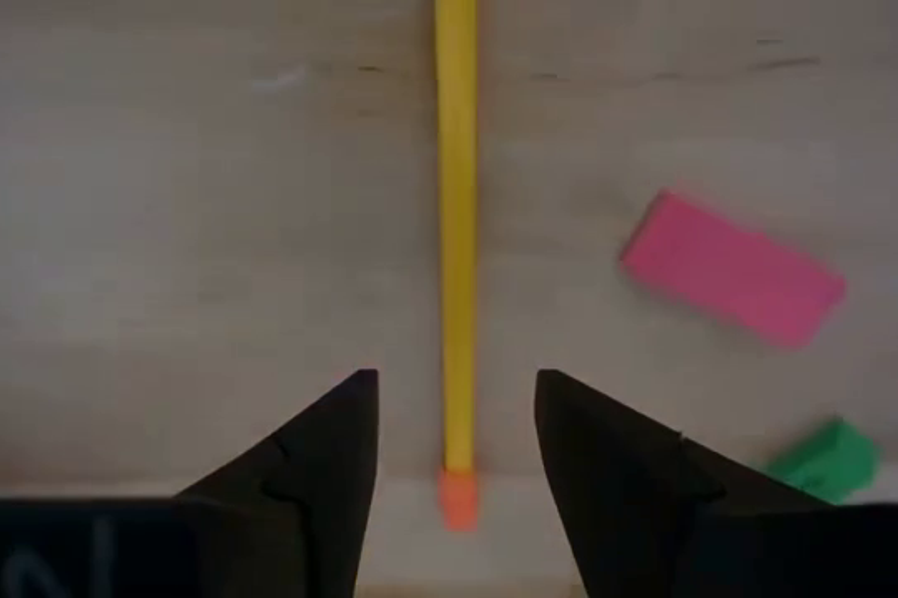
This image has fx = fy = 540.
Input: Say someone nudges the pink eraser seen at 712,263 straight toward the middle of the picture. Would it slide right or left?
A. left
B. right
Output: A
Input: Is the pink eraser seen at 712,263 closest to the left or right edge of the photo?
A. left
B. right
Output: B
